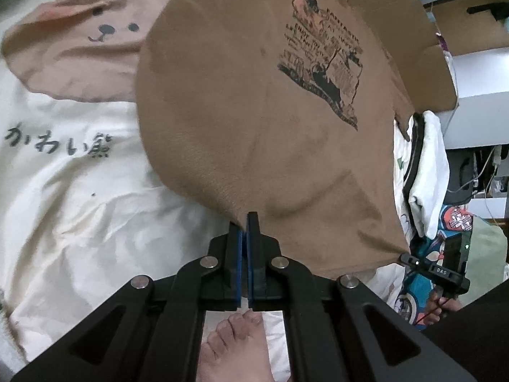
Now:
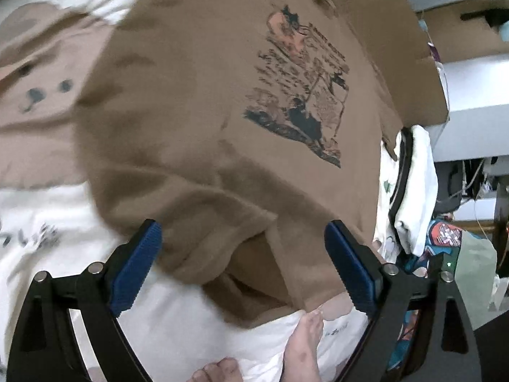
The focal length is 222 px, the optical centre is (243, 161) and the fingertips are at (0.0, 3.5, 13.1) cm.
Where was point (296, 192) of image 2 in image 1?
[321, 142]
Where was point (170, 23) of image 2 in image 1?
out of view
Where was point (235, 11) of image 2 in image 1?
out of view
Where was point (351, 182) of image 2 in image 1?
[368, 148]
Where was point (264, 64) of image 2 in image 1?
[291, 34]
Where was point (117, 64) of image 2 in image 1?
[177, 17]
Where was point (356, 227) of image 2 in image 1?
[372, 193]
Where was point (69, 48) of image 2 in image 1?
[136, 1]
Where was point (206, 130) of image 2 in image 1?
[249, 73]
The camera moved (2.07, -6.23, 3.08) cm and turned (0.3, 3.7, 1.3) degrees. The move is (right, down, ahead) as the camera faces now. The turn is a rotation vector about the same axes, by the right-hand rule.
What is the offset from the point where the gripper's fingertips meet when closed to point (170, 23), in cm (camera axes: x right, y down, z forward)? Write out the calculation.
Same point in image 1: out of view, so can't triangulate
Estimated depth ≈ 17.0 cm
Right of the camera ≈ -6.8 cm
Down from the camera ≈ -12.9 cm
Offset = (right, down, depth) - fingertips = (-6.8, -12.9, 17.0) - (0.0, 3.5, 13.1) = (-6.8, -16.4, 3.9) cm
If I closed now, would that point be between the fingertips? no
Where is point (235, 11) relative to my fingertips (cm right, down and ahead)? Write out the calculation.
Same point in image 1: out of view, so can't triangulate
Estimated depth ≈ 21.7 cm
Right of the camera ≈ -0.9 cm
Down from the camera ≈ -17.6 cm
Offset = (right, down, depth) - fingertips = (-0.9, -17.6, 21.7) - (0.0, 3.5, 13.1) = (-0.9, -21.1, 8.6) cm
If I closed now, would that point be between the fingertips? no
